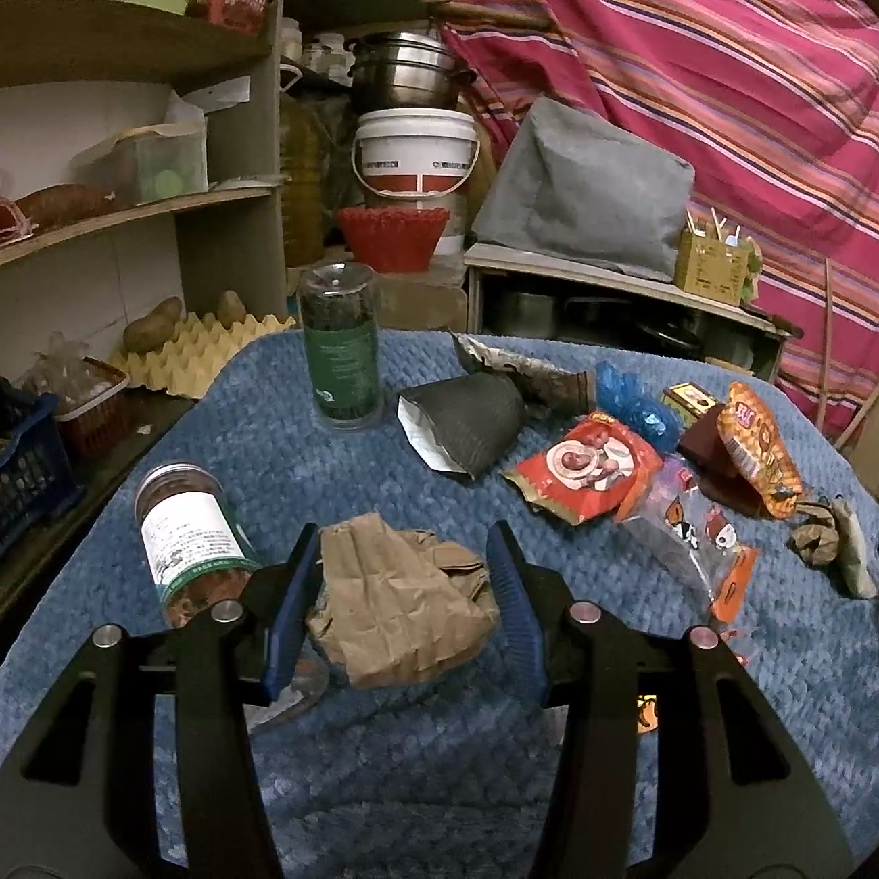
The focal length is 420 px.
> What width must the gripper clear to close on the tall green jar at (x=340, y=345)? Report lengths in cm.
~5 cm
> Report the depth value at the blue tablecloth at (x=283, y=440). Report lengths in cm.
~32 cm
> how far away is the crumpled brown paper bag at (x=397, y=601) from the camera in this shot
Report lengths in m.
~0.09 m
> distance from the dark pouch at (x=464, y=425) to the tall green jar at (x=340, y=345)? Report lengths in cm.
~10 cm
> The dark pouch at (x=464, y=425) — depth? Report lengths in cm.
~28 cm
